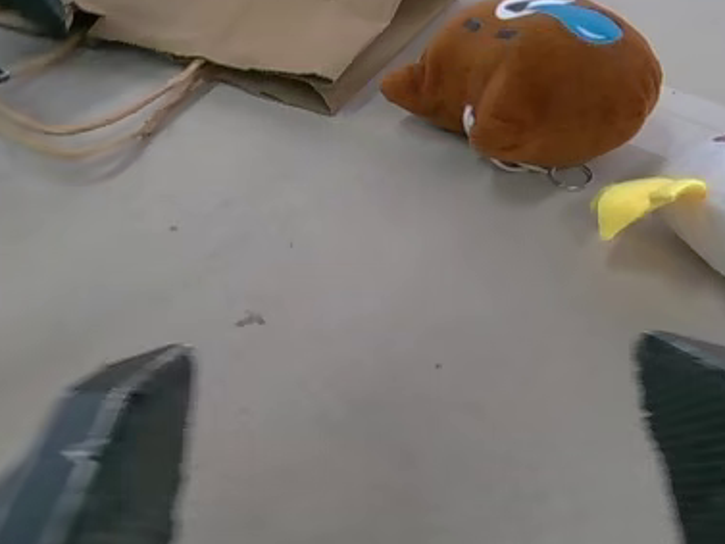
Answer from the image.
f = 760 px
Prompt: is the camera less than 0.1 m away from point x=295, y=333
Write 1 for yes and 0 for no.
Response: 0

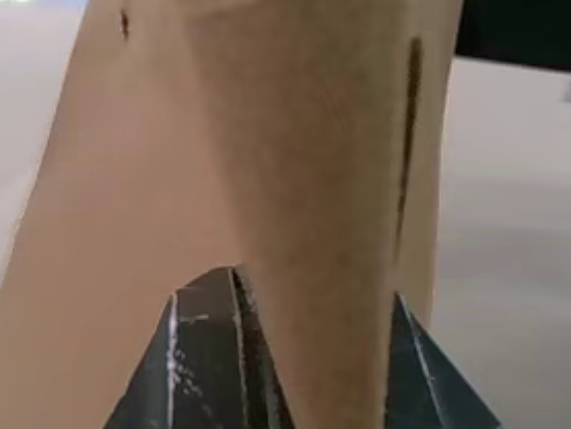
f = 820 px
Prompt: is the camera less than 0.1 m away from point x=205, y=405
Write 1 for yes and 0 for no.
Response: 1

